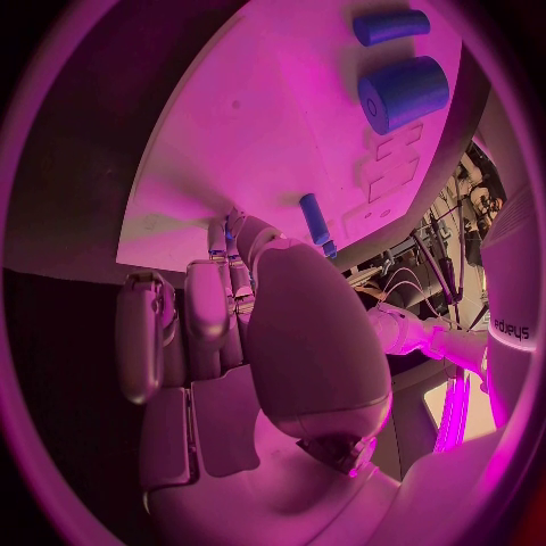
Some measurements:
Question: What is the true 3D distance from the surface at (297, 216) to the surface at (389, 155)? Use centimetres.
Answer: 11.7 centimetres

Question: How far away does the surface at (267, 213) sit from the point where this was shot? Use centimetres.
Answer: 16.0 centimetres

Question: Which of the surface at (182, 173) and the surface at (297, 216) is the camera farther from?
Answer: the surface at (297, 216)

Question: how far is it the surface at (273, 156) to the surface at (180, 175)
Use centimetres.
Answer: 6.8 centimetres

Question: distance camera the surface at (273, 156)
Use centimetres.
Answer: 10.1 centimetres

Question: Quick one: depth of the surface at (389, 155)? Use centimetres.
Answer: 9.9 centimetres

Question: What is the distance between the surface at (267, 213) and the surface at (182, 173), measured point to point? Use centimetres.
Answer: 9.4 centimetres

Question: How far is the surface at (162, 199) from me, looking through this camera? Use centimetres.
Answer: 9.5 centimetres

